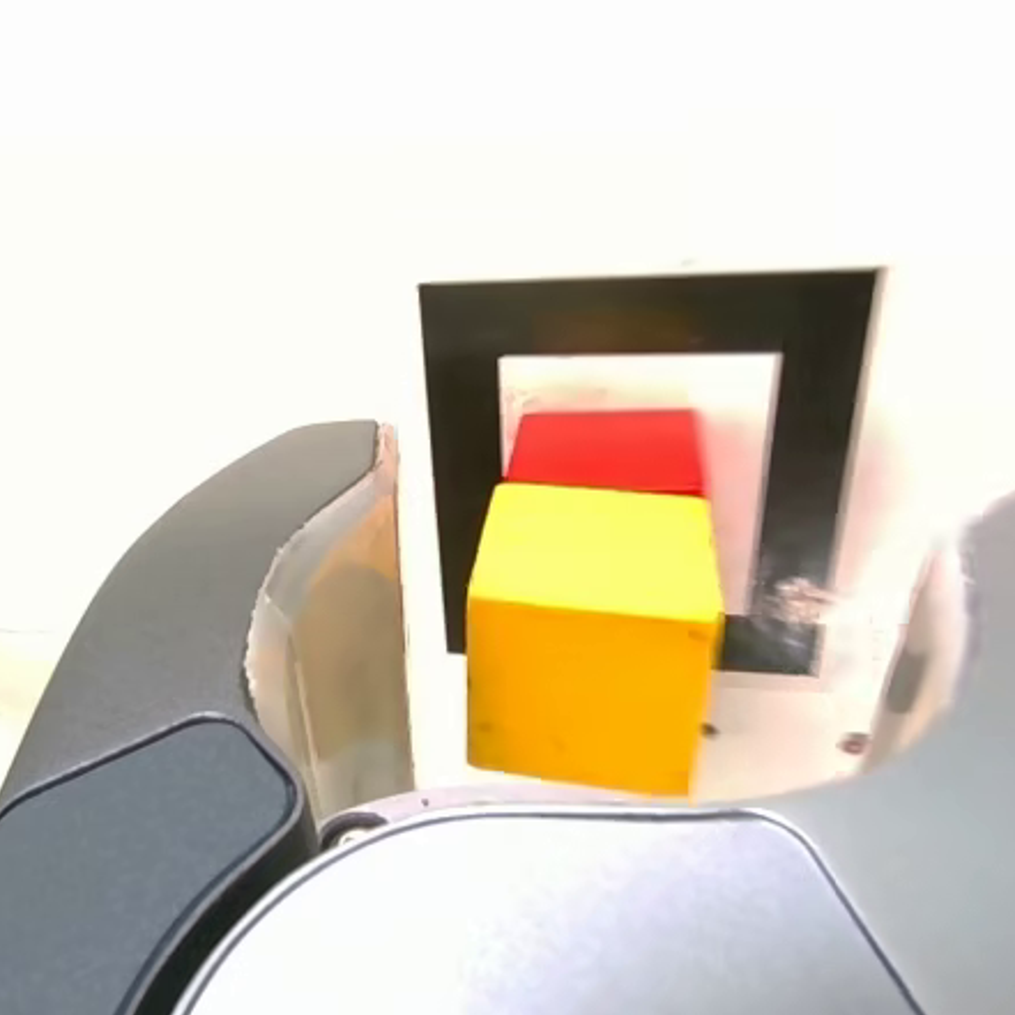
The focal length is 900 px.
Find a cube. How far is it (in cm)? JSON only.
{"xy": [594, 611], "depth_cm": 14.5}
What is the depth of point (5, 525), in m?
0.272
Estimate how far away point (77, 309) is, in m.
0.230
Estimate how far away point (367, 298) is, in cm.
21.1
